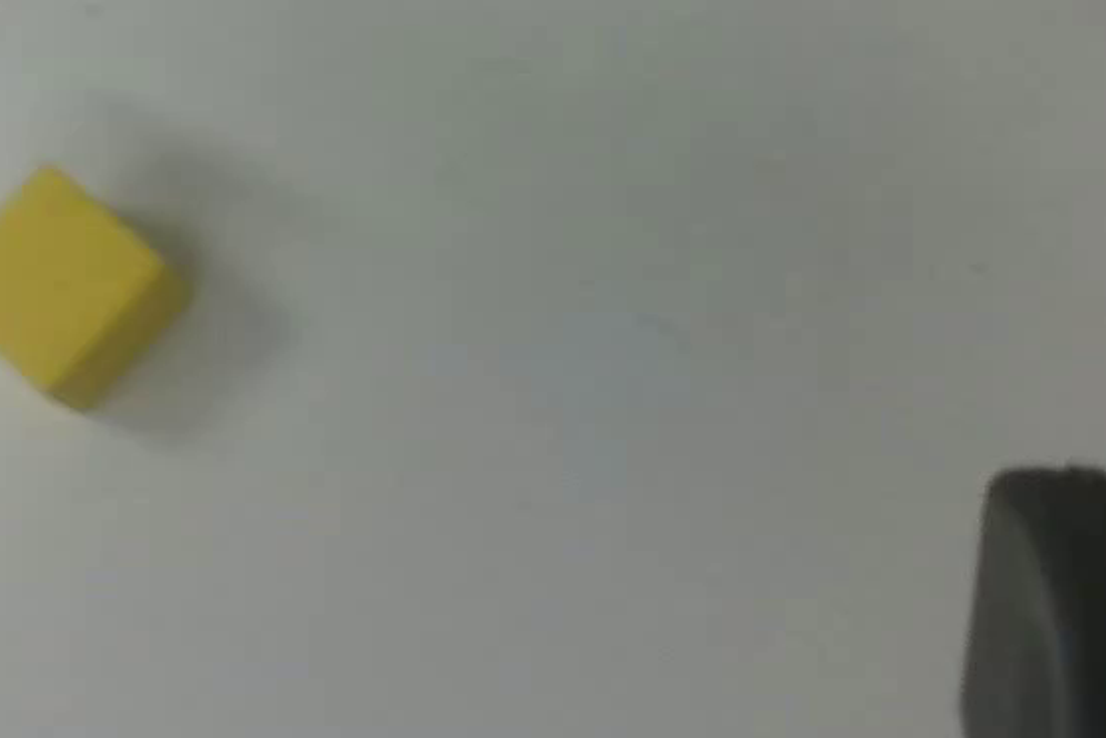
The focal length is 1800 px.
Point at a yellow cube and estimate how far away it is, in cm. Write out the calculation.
Pixel: (58, 283)
Opposite edges: (2, 354), (122, 224)
Span in pixels = sqrt((122 - 2)^2 + (354 - 224)^2) = 177 px
Real span ≈ 3.5 cm
Distance from the camera = focal length * real span / span in pixels = 1800 * 3.5 / 177 = 35.6 cm
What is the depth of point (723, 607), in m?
0.372
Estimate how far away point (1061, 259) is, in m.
0.389
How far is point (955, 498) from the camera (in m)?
0.376
